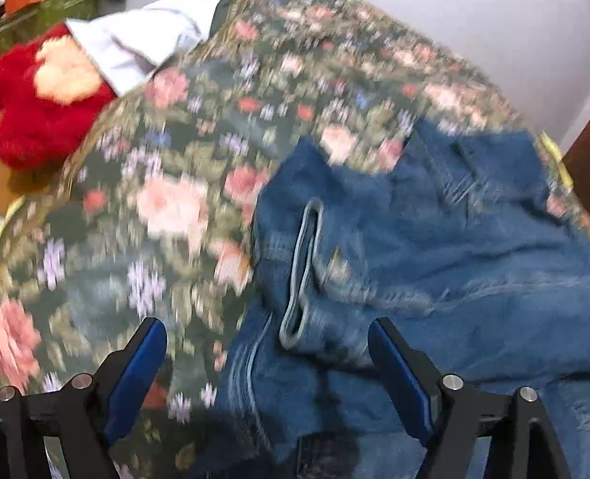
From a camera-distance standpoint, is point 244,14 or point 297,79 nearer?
point 297,79

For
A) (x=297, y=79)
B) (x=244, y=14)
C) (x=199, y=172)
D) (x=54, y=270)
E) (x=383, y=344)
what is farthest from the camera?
(x=244, y=14)

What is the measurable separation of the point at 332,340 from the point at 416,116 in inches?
11.55

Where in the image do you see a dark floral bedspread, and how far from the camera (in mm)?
[151, 203], 176 mm

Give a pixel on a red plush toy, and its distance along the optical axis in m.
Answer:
(36, 102), 0.220 m

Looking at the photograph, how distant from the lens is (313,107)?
318 millimetres

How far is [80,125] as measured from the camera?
10.48 inches

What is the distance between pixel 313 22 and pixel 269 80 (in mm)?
295

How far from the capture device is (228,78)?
0.290 meters

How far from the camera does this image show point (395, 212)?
25.5cm

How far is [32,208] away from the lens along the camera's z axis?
15.7 centimetres

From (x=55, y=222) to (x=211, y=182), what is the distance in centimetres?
12.1

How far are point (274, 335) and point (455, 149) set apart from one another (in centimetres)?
28.5

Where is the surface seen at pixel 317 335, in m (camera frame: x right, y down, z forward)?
(0.013, 0.051, 0.152)

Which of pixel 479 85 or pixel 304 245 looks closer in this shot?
pixel 304 245

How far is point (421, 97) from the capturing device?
1.083 feet

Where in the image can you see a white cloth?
(141, 40)

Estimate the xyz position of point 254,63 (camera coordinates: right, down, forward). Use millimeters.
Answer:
(-44, -210, 303)

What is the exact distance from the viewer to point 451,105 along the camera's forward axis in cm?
33.0

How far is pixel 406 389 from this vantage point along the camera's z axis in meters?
0.077
